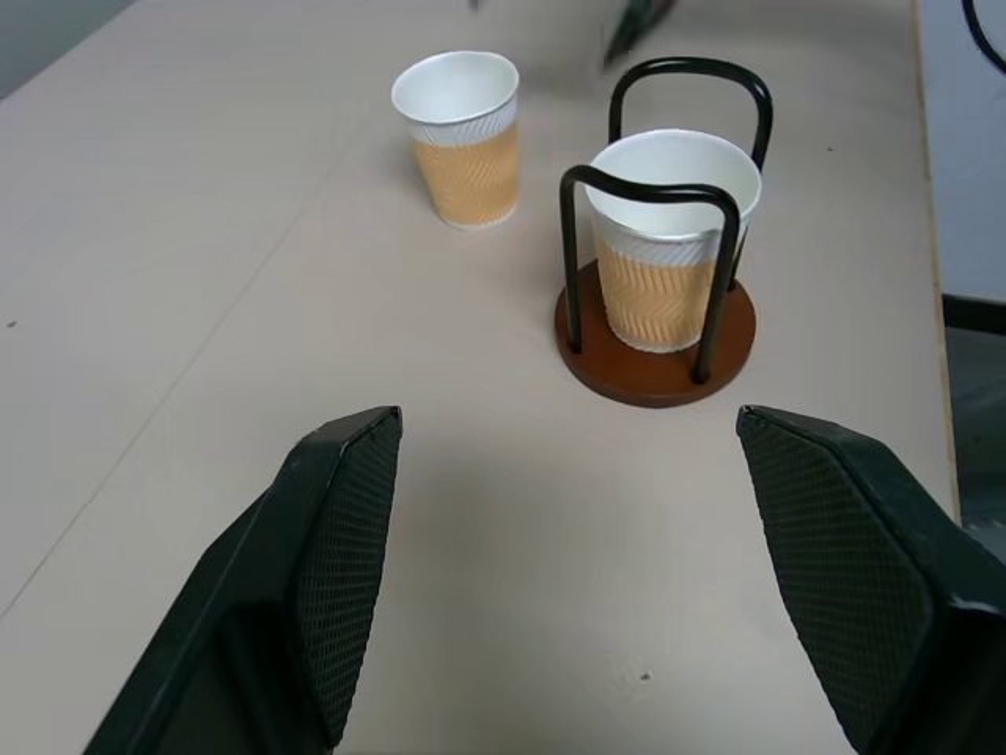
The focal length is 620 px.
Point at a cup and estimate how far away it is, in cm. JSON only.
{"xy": [456, 98], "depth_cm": 37.7}
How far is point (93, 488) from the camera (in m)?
0.33
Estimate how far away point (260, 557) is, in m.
0.06
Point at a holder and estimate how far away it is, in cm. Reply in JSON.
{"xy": [631, 376], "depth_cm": 31.3}
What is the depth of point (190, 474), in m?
0.33
